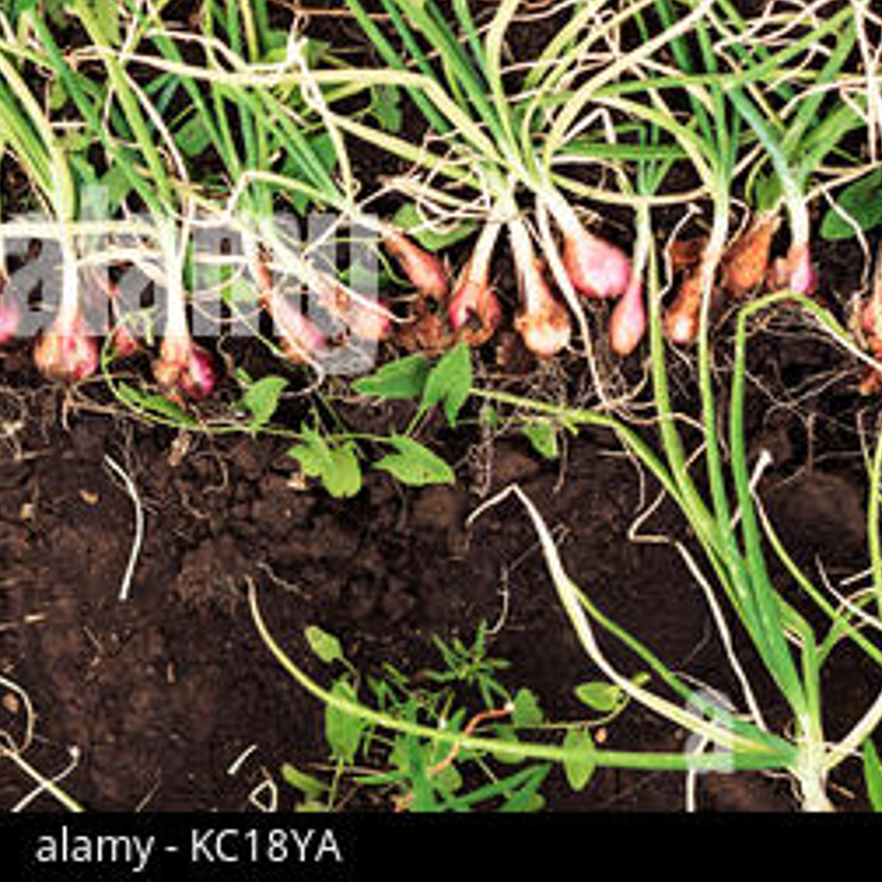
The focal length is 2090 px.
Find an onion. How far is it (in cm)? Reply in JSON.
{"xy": [477, 295], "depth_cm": 101.2}
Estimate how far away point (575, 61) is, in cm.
100.8
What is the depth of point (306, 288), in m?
1.02
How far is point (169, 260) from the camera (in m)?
1.00
